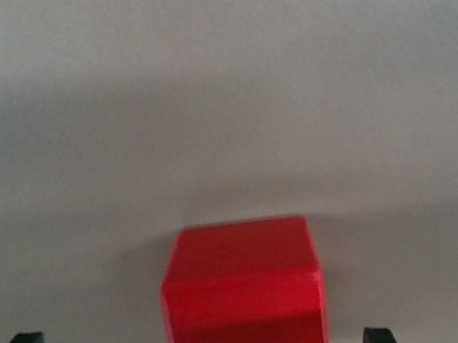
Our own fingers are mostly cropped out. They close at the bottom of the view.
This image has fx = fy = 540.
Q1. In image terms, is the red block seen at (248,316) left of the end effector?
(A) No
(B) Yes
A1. A

